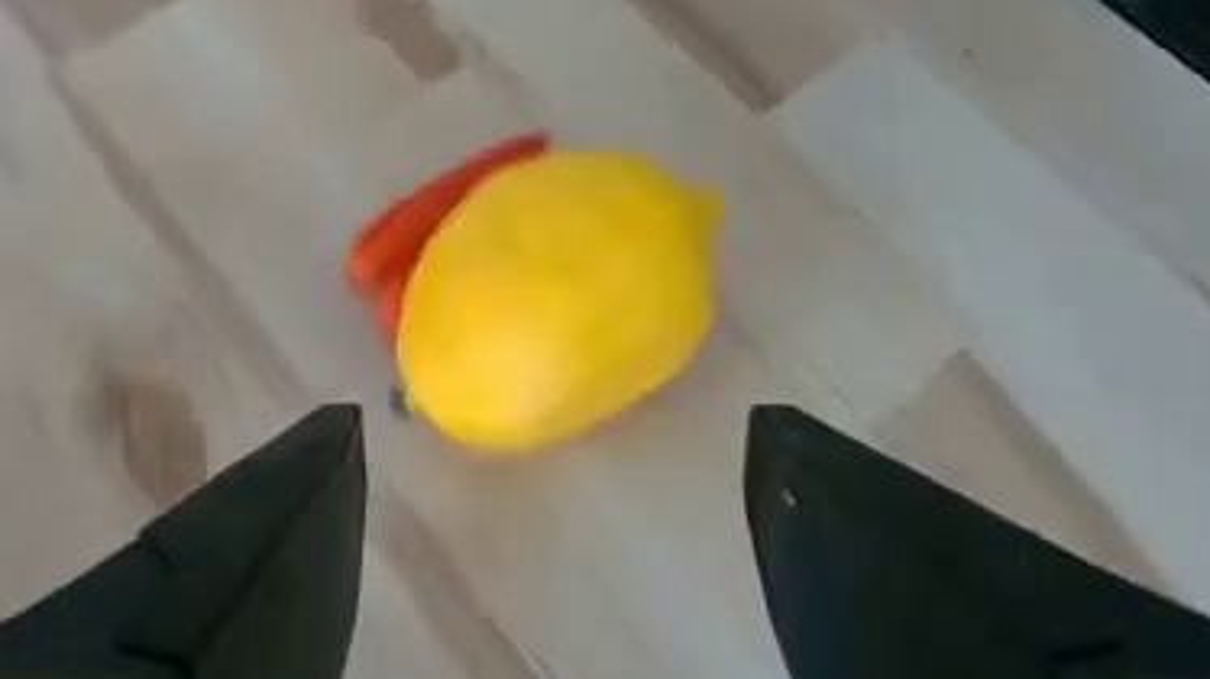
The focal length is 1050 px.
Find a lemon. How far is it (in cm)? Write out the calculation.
Location: (558, 295)
Edges: (399, 303), (716, 303)
Size in pixels = 716 − 399 = 317 px
Real size ≈ 5.9 cm
Distance = focal length × real size ÷ size in pixels = 1050 × 5.9 ÷ 317 = 19.5 cm
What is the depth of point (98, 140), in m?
0.25
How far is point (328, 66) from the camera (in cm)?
26.1
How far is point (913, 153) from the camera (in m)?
0.25
